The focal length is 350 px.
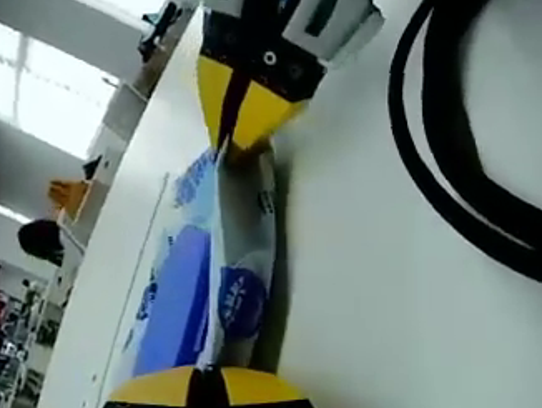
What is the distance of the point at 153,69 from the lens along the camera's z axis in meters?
2.211

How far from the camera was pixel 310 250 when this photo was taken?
139mm

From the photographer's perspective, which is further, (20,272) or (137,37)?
(20,272)

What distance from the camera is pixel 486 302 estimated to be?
74 millimetres

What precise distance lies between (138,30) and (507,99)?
2.817 m

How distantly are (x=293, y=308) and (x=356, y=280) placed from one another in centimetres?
3.1

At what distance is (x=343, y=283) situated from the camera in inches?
4.62

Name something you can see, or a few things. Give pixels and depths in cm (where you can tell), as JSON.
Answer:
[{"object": "black cable", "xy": [521, 195]}, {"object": "white table", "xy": [439, 330], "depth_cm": 8.1}]

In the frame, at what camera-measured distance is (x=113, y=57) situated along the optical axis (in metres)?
2.582

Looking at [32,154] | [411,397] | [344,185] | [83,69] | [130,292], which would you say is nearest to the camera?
[411,397]

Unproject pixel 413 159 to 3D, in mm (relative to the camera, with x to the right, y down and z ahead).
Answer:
(44, -14, 103)

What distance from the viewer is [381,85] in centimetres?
14.3

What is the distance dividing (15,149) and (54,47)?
7.116ft

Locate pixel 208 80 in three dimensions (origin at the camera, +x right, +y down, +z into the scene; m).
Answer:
(-0.031, -0.063, 0.170)

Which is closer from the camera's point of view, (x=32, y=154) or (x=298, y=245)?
(x=298, y=245)

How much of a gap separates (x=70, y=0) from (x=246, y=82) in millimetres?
2873

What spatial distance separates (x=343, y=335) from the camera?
0.107 m

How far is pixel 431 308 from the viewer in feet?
0.283
